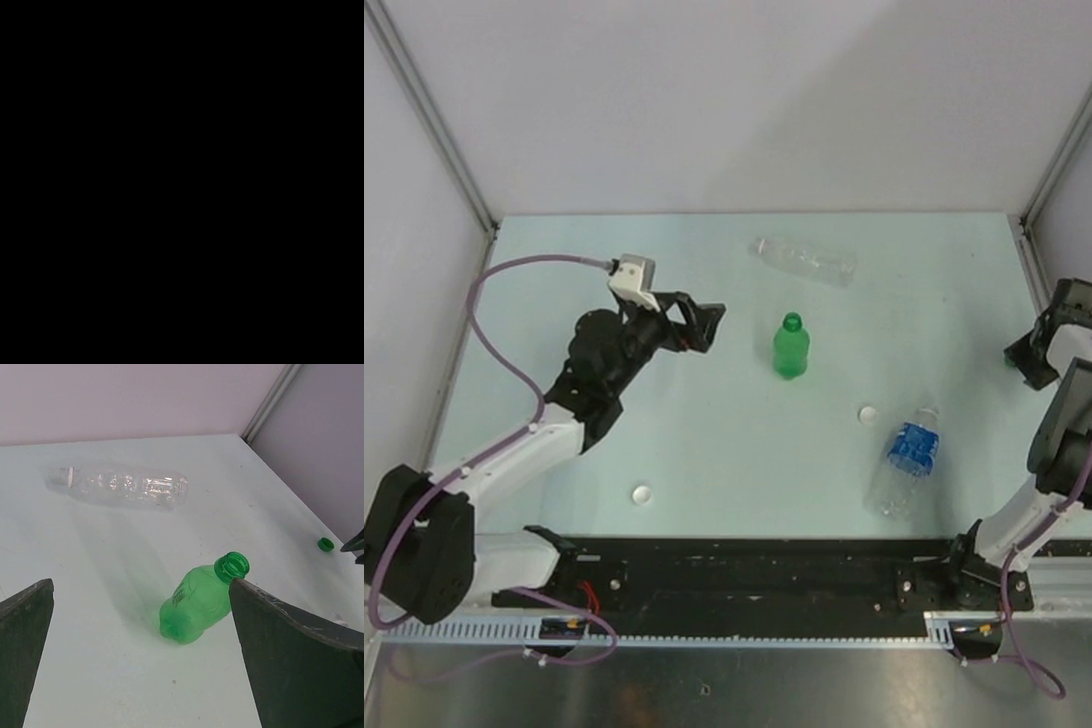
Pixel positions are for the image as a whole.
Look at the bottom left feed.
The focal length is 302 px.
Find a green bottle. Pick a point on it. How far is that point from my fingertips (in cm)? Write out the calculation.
Where the fingertips would meet: pixel (140, 587), depth ≈ 14.9 cm
Green bottle: pixel (198, 602), depth ≈ 31.2 cm
Ahead = object depth - fingertip depth = 31.2 - 14.9 = 16.3 cm
Right of the fingertips ≈ 5.7 cm
Down from the fingertips ≈ 3.5 cm
Total distance = √(ahead² + right² + down²) = √(16.3² + 5.7² + 3.5²) = 17.6 cm
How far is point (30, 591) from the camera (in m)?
0.13
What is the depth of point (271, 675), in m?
0.10
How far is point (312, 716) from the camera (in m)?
0.08
